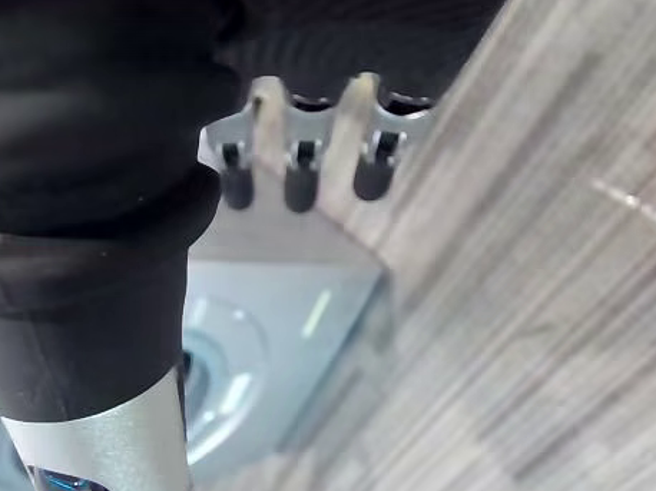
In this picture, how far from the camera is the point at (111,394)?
5.9 centimetres.
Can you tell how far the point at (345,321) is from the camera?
79.1 centimetres.
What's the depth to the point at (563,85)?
64.5 centimetres.
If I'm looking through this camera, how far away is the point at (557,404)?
65.9 centimetres.
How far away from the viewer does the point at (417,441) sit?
82.5 centimetres.
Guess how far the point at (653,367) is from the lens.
58.5 centimetres.
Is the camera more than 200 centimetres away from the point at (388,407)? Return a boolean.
False
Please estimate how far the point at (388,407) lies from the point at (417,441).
8.0 centimetres.
